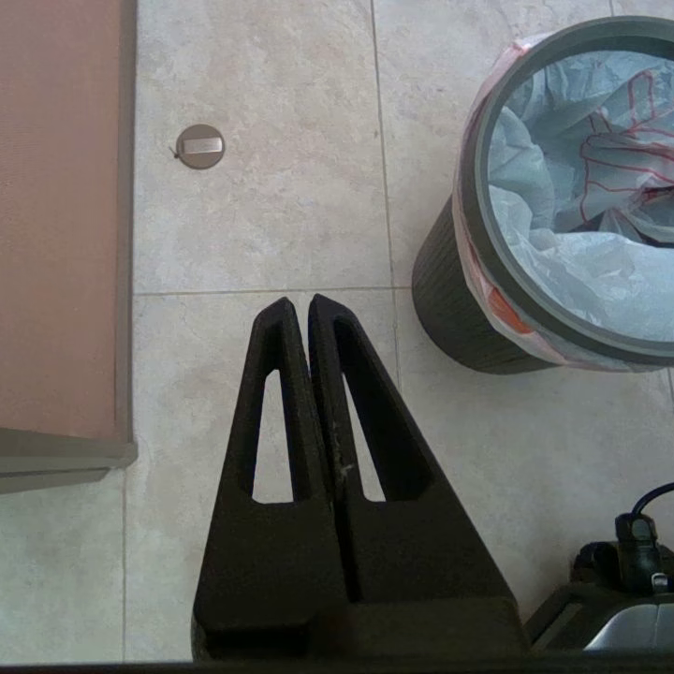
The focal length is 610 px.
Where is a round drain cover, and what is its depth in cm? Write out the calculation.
Position in the image: (200, 141)
Opposite edges: (176, 146), (224, 146)
Apparent span = 224 − 176 = 48 px
Physical span ≈ 5.7 cm
Depth = focal length × physical span ÷ apparent span = 610 × 5.7 ÷ 48 = 72.4 cm
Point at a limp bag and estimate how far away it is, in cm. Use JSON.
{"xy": [641, 193], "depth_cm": 50.8}
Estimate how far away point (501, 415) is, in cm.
66.2
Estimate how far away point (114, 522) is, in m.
0.652
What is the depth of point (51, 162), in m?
0.460
